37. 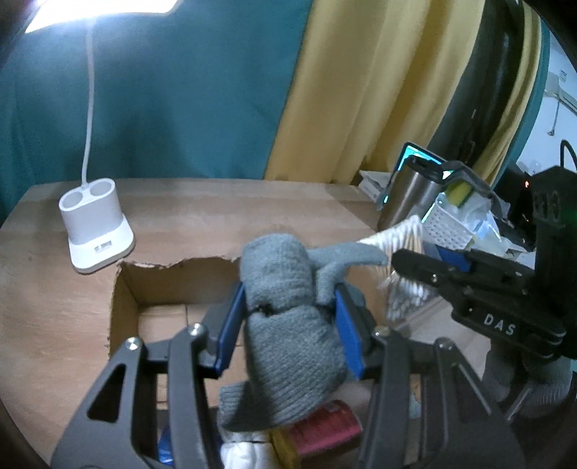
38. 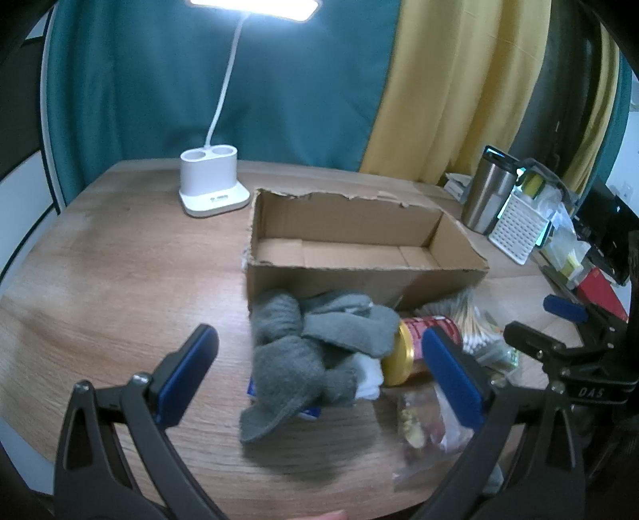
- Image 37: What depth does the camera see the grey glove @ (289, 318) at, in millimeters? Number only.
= 92
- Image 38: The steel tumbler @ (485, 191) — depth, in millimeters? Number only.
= 383
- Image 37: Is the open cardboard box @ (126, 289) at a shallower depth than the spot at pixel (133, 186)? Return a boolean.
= true
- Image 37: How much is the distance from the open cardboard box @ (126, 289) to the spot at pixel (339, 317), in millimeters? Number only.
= 181
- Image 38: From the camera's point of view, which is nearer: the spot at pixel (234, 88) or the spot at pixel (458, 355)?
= spot at pixel (458, 355)
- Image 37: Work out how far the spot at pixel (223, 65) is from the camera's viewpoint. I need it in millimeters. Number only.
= 269
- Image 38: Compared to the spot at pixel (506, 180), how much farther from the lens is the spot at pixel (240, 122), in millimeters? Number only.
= 87
